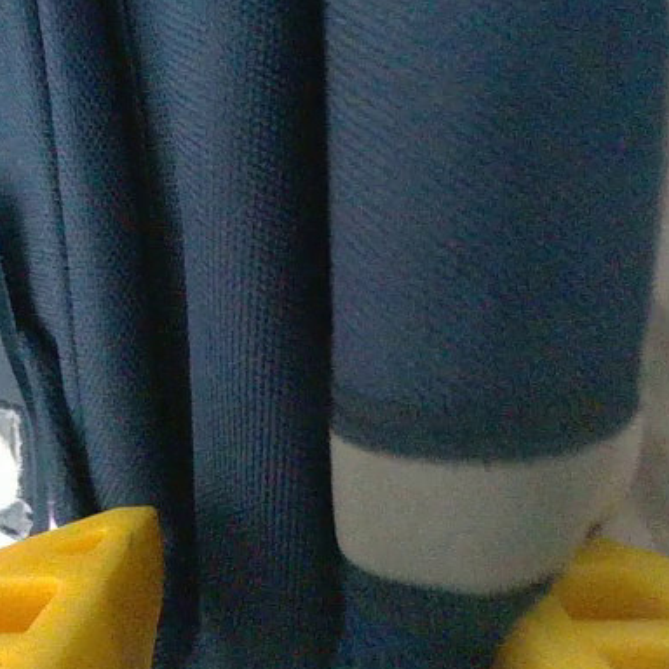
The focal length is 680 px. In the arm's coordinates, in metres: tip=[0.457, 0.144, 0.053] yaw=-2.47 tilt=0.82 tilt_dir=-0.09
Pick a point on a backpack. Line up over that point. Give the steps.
Backpack: at (220, 121)
Going straight down, the gripper lands at: (299, 534)
Gap right in the picture ≈ 0.004 m
Gap up in the picture ≈ 0.053 m
Picture right, in the arm's axes = (cos(yaw), sin(yaw)) = (cos(-2.47), sin(-2.47)) = (-0.783, -0.622)
Picture up, in the arm's axes = (-sin(yaw), cos(yaw)) = (0.622, -0.783)
Move = gap right × picture right + gap up × picture up = 0.004 × (-0.783, -0.622) + 0.053 × (0.622, -0.783) = (0.030, -0.044) m
Goal = tip + move = (0.457, 0.144) + (0.030, -0.044) = (0.487, 0.100) m
Length of the move = √(0.030² + (-0.044)²) = 0.053 m
Lined up before the move (within 0.02 m)? 0.053 ≥ 0.02, so no
